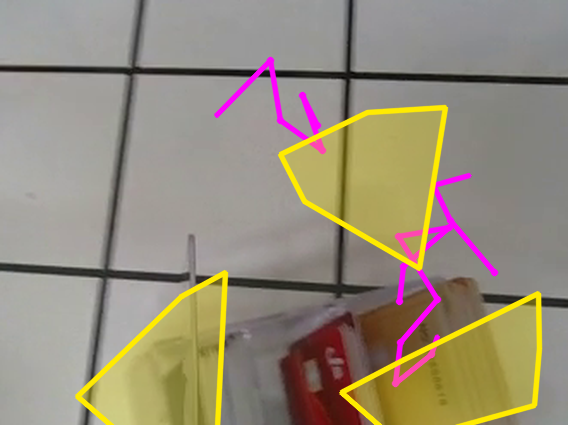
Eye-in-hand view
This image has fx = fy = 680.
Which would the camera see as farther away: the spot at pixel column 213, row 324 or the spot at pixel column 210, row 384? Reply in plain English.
Depth comparison of the spot at pixel column 213, row 324 and the spot at pixel column 210, row 384: the farther is the spot at pixel column 213, row 324.
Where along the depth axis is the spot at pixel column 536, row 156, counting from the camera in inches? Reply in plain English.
The estimated depth of the spot at pixel column 536, row 156 from the camera is 12.2 inches.
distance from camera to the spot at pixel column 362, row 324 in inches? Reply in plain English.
The camera is separated from the spot at pixel column 362, row 324 by 8.9 inches.
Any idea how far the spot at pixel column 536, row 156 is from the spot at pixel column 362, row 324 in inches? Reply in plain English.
The estimated distance from the spot at pixel column 362, row 324 to the spot at pixel column 536, row 156 is 5.1 inches.
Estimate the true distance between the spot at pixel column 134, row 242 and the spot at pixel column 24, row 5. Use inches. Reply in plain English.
A straight line from the spot at pixel column 134, row 242 to the spot at pixel column 24, row 5 would be 5.5 inches long.
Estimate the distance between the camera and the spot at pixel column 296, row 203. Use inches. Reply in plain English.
Relative to the camera, the spot at pixel column 296, row 203 sits at a depth of 11.8 inches.
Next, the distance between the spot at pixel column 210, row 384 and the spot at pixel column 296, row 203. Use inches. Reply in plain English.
Going straight from the spot at pixel column 210, row 384 to the spot at pixel column 296, row 203 covers 4.2 inches.
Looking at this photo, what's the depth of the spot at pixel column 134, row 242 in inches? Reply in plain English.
In camera coordinates, the spot at pixel column 134, row 242 has a depth of 11.5 inches.
